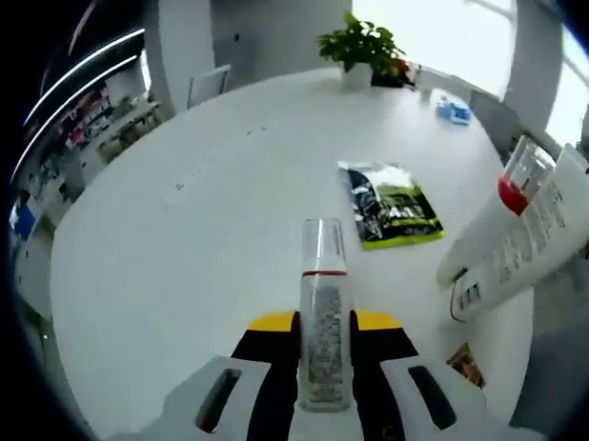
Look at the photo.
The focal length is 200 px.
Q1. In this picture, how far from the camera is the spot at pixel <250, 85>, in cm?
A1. 87.7 cm

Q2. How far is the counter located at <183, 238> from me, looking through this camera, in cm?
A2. 24.1 cm

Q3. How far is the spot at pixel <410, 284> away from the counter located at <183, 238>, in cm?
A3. 27.9 cm

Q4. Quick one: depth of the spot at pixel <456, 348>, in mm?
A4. 119 mm

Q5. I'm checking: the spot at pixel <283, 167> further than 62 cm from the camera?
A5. no

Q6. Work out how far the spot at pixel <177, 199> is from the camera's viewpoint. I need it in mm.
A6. 296 mm

